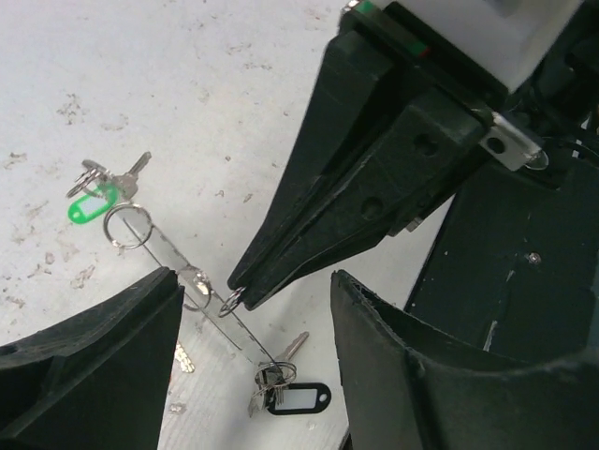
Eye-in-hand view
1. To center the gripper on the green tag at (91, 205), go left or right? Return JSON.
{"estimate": "left"}
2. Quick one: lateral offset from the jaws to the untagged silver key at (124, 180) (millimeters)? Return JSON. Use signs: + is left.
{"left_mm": 121}
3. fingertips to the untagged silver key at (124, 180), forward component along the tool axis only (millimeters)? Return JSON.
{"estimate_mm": 173}
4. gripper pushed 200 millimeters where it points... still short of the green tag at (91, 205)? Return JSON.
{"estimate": false}
